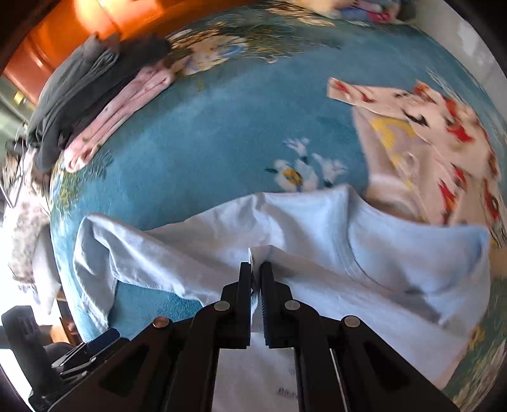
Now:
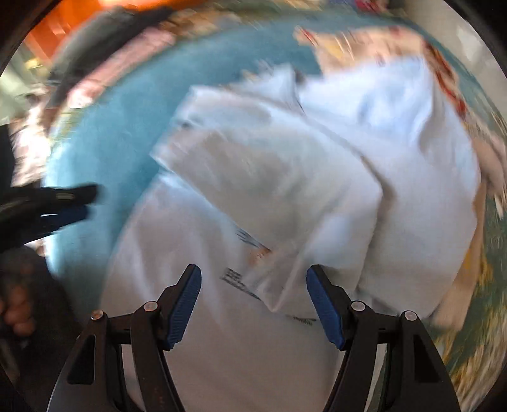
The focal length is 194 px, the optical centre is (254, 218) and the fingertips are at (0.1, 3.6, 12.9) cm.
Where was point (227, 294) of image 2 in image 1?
[282, 403]
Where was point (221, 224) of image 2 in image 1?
[275, 363]
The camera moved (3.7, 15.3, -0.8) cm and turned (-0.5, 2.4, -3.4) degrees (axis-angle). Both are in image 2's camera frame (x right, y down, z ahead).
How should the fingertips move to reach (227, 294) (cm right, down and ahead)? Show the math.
Same point in image 1: (282, 403)
Lens distortion: too large to triangulate
Depth by eye: about 16.0 cm
Right of the camera: about -2.3 cm
Down from the camera: about 6.7 cm
Offset = (right, down, depth) - fingertips = (-2.3, 6.7, 16.0) - (0.1, 3.6, 12.9) = (-2.4, 3.1, 3.1) cm
If I closed now, would that point be between the fingertips? no
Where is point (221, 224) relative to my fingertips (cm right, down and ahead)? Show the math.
Same point in image 1: (275, 363)
Lens distortion: too large to triangulate
Depth by eye: about 17.8 cm
Right of the camera = (x - centre x) * depth / focal length = (221 - 254) * 17.8 / 194 = -3.0 cm
Down from the camera = (y - centre y) * depth / focal length = (224 - 218) * 17.8 / 194 = 0.6 cm
Offset = (right, down, depth) - fingertips = (-3.0, 0.6, 17.8) - (0.1, 3.6, 12.9) = (-3.1, -3.0, 4.9) cm
If I closed now, would that point be between the fingertips? no
